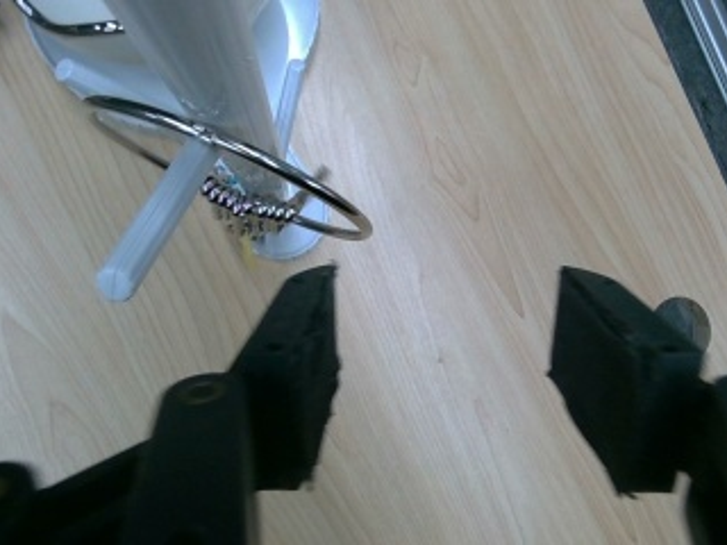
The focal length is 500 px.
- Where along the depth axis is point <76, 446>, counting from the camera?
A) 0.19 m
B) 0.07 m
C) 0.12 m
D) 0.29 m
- D) 0.29 m
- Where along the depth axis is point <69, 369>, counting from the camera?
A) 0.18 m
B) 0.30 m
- B) 0.30 m
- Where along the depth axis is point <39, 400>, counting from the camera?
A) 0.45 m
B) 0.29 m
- B) 0.29 m
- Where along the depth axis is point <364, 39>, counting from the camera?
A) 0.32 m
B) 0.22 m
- A) 0.32 m
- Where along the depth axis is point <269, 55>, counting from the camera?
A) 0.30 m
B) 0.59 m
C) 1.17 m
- A) 0.30 m
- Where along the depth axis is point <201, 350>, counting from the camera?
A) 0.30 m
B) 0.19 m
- A) 0.30 m
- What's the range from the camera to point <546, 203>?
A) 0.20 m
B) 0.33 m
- B) 0.33 m
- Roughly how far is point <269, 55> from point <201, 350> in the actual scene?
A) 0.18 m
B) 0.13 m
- A) 0.18 m
